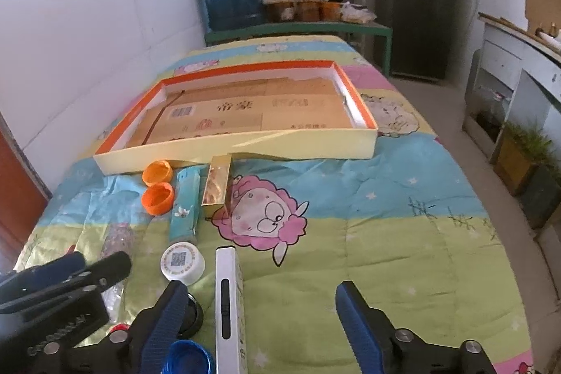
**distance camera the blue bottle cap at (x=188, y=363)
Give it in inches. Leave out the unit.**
5.0

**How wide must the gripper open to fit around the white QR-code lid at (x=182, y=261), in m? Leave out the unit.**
0.029

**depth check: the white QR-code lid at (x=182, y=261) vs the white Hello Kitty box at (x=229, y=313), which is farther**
white QR-code lid

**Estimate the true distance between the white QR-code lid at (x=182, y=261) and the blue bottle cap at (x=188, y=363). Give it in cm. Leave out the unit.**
6.7

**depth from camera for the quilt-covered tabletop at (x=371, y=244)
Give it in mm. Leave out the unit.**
167

